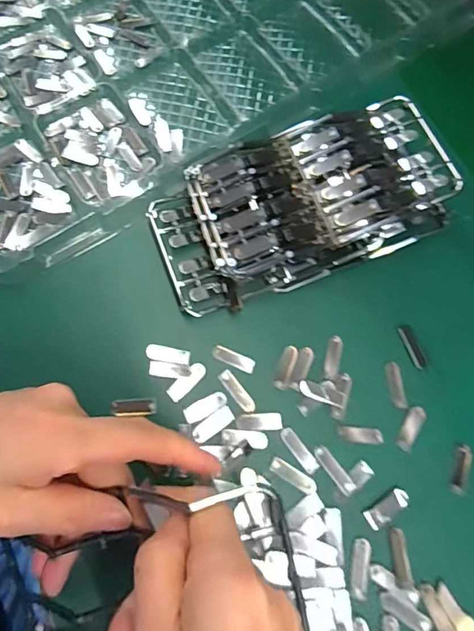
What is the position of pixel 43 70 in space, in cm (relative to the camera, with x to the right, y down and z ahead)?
(-16.3, -20.6, 31.1)

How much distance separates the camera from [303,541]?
0.299m

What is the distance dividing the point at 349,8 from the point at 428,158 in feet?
0.587

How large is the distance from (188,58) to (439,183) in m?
0.221

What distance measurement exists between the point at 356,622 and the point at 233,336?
6.36 inches

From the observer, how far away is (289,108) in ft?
1.103

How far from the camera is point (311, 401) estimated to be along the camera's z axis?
311mm

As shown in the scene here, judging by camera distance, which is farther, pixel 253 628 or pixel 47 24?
pixel 47 24

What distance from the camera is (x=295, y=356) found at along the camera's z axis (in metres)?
0.314

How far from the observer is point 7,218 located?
29.2cm

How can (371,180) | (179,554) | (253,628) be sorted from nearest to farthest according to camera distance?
(253,628), (179,554), (371,180)

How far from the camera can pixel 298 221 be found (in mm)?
292

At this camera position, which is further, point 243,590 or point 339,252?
point 339,252

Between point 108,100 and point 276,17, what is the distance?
0.583 ft

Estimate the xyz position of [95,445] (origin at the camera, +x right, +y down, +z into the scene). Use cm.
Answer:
(-6.3, 5.3, 20.3)

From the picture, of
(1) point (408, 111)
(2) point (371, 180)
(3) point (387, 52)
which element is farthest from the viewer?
(3) point (387, 52)

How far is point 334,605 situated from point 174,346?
0.534 ft

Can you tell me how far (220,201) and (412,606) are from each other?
25.5cm

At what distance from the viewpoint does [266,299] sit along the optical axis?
31.6 centimetres

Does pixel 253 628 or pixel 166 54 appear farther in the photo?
pixel 166 54

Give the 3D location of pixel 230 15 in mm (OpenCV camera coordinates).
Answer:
(-3, -274, 344)

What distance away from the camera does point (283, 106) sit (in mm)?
336

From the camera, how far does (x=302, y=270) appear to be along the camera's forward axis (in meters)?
0.312
